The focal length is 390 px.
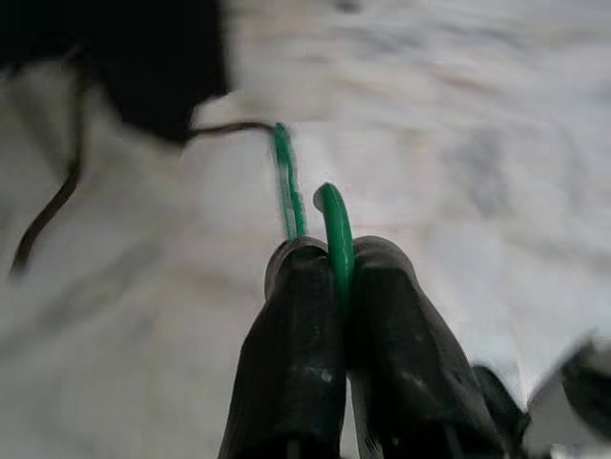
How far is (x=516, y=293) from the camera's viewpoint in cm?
76.3

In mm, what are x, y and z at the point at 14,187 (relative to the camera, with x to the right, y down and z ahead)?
(-645, -87, 844)

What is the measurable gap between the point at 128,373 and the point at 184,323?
13.8cm

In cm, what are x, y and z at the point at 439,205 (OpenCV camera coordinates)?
(28.2, -4.9, 83.4)

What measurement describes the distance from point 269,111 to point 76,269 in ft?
1.785

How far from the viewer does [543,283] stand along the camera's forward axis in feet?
2.539

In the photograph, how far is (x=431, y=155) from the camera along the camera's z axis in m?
0.882

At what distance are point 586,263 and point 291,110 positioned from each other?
0.721 metres

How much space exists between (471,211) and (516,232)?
0.101 meters

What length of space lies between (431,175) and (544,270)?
300 millimetres

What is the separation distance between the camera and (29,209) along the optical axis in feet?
2.713

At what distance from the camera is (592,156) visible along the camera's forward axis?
0.888 metres

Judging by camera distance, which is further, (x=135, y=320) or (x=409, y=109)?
(x=409, y=109)

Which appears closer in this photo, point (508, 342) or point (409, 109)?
point (508, 342)

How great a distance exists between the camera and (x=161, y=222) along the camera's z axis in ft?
2.687

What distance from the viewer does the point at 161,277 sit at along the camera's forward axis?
2.562 feet

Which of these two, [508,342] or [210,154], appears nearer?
[508,342]

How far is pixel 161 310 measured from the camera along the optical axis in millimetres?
762

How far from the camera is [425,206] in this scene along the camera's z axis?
0.832 meters

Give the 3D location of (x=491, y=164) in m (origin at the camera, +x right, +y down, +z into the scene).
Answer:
(0.414, -0.142, 0.877)

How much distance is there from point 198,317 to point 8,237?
1.456 feet
